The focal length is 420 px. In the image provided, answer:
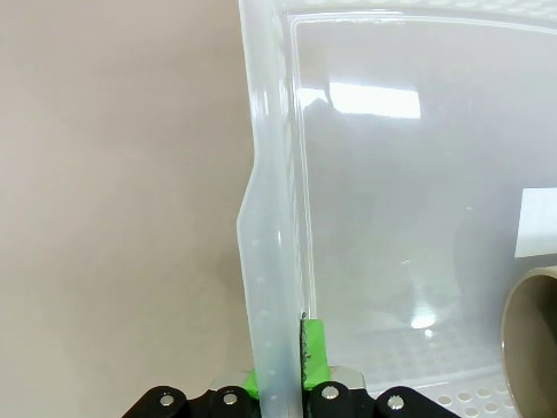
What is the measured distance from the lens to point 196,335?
0.23m

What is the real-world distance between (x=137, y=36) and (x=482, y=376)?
278mm

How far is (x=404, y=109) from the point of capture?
0.18 m

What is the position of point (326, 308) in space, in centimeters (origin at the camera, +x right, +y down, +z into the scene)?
(2.6, 5.2, 21.5)

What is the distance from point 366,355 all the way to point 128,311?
14.3 cm

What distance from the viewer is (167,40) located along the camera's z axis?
0.19 meters

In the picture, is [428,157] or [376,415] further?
[428,157]

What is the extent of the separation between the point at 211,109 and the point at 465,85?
4.84 inches

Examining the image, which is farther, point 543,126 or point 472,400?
point 472,400

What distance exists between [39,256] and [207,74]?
0.503 feet

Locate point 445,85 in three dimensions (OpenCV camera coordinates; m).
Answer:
(0.079, -0.059, 0.181)

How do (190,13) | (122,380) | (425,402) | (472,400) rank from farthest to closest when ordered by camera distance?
(122,380), (472,400), (190,13), (425,402)

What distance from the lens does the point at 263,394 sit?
4.28 inches

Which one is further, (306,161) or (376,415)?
(306,161)

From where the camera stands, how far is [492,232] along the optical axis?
0.20m

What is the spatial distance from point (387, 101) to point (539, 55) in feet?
0.29

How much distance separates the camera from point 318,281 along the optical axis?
0.691 ft

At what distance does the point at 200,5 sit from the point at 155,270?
142mm

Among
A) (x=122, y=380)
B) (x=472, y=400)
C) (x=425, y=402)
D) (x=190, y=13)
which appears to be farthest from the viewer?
(x=122, y=380)

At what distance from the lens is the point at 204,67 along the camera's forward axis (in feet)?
0.62

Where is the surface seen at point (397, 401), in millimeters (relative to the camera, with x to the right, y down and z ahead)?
(30, 48, 94)

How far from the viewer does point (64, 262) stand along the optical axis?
0.23 metres

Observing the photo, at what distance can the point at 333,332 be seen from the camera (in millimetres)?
219
